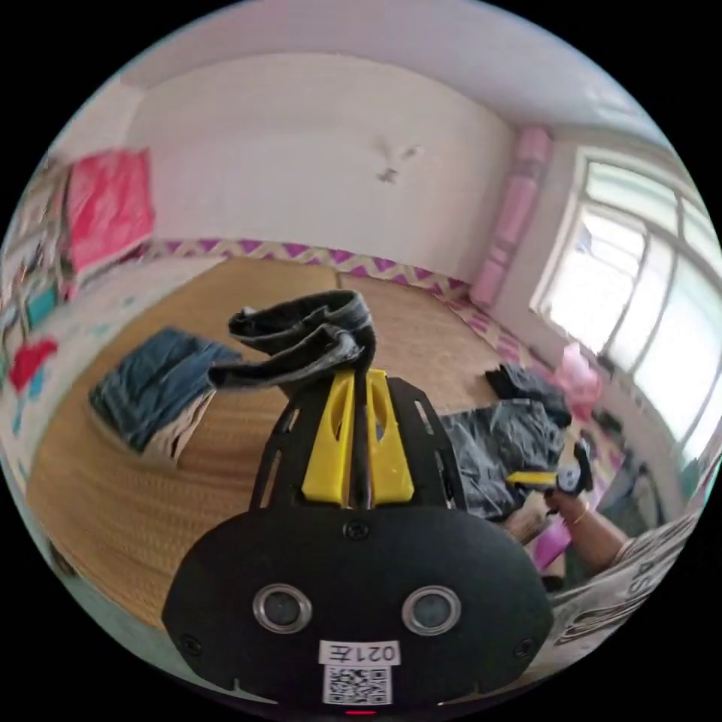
Question: What depth does the camera see the point at (430, 377) at, in cm?
Answer: 106.2 centimeters.

Question: Along the camera's optical axis, how much farther is the point at (502, 250) than the point at (227, 468), in cm?
Answer: 179.6 centimeters.

Question: If you measured straight from the point at (477, 321) to the point at (481, 307) with a ruler, what would you get, in cm?
Answer: 79.9 centimeters.

Question: Depth to the point at (481, 307), please. (Unit: cm)
Answer: 283.3 centimeters.

Question: How far off is the point at (477, 321) from whoever took this picture, in cm?
Answer: 226.4 centimeters.

Question: How much distance separates the camera from the point at (211, 436), in cm?
Answer: 51.2 centimeters.

